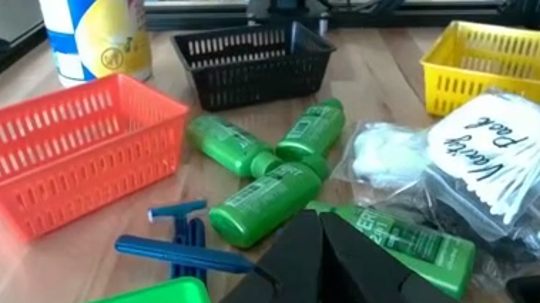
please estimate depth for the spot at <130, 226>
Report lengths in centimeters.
32.9 centimeters, roughly.
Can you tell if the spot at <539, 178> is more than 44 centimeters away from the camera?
No
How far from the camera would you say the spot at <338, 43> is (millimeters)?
Its depth is about 660 millimeters.
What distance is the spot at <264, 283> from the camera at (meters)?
The camera is 0.070 meters from the spot at <264, 283>.
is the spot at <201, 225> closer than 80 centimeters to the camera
Yes
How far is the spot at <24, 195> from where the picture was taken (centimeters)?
It's about 29.6 centimeters away.
